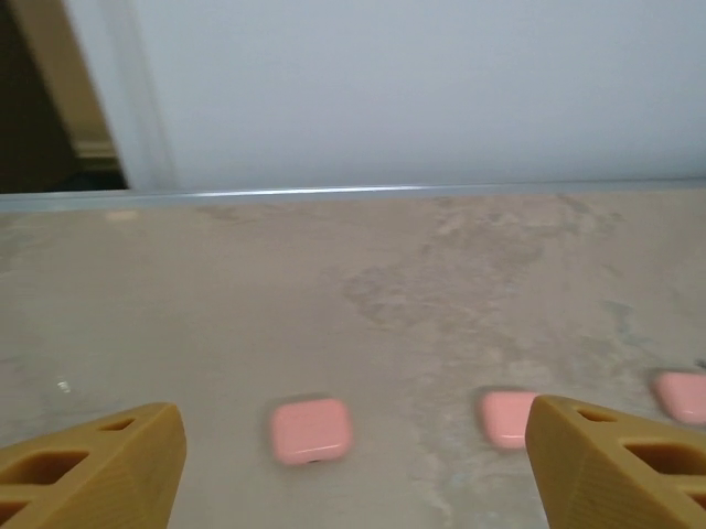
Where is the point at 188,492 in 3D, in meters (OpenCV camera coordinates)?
(-0.113, 0.162, 0.300)

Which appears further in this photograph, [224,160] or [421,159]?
[421,159]

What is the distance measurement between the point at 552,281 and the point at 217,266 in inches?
14.10

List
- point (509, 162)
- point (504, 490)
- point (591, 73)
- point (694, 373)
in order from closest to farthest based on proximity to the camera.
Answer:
point (504, 490) < point (694, 373) < point (591, 73) < point (509, 162)

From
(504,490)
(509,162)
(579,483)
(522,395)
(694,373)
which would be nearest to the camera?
(579,483)

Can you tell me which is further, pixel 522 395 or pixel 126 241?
pixel 126 241

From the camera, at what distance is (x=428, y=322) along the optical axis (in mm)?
417

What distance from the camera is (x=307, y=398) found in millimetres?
354

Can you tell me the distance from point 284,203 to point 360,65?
192 mm

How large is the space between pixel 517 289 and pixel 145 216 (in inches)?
16.60

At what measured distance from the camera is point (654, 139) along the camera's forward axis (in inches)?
26.28

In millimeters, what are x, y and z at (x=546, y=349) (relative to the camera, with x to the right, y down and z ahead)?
(187, 84, 405)

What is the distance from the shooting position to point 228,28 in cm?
47.1

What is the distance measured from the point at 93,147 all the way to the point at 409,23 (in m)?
0.42

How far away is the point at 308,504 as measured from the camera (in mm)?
300

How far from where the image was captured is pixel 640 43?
546 millimetres

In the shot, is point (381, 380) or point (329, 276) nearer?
point (381, 380)

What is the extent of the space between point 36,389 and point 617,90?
75.6cm

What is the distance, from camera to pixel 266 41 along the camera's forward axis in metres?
0.49

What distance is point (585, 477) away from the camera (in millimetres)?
71

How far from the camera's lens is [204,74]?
504 mm

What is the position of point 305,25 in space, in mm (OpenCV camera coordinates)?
(-49, -265, 479)

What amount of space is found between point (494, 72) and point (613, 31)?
15.1 centimetres
